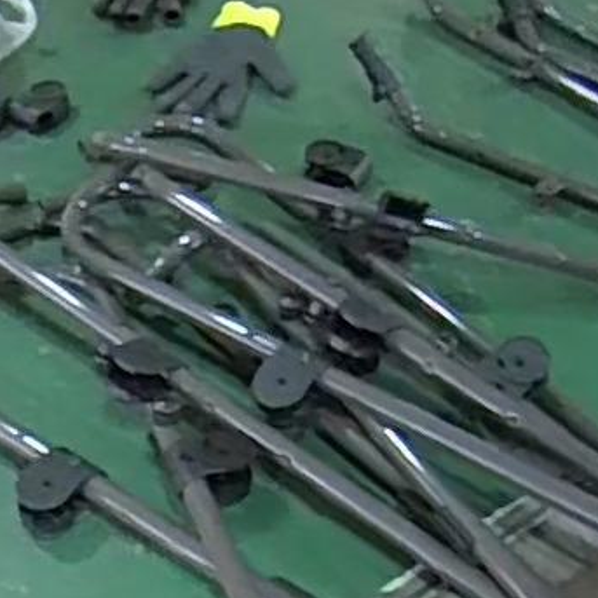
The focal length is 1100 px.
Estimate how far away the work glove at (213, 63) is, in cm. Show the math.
Edge pixels: (147, 86), (296, 86)
Physical span ≈ 15.7 cm
Span in pixels = 296 - 147 = 149 px
Depth = focal length * physical span / span in pixels = 1100 * 15.7 / 149 = 115.9 cm
